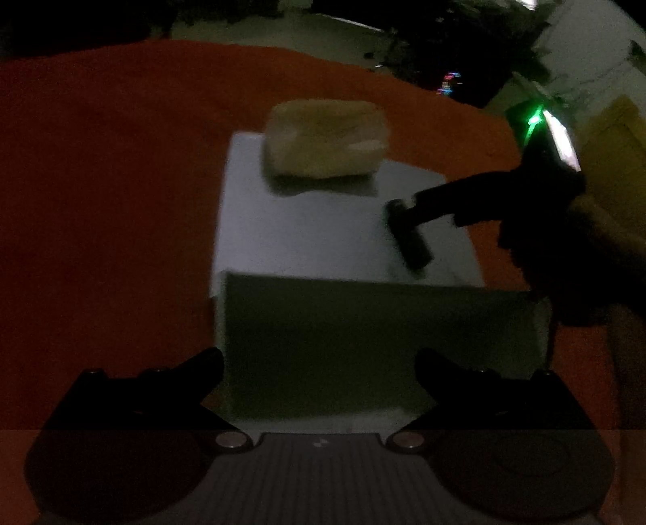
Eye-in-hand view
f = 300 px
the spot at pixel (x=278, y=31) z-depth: 1663 mm
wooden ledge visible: no
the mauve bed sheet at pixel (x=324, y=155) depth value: mauve bed sheet not found
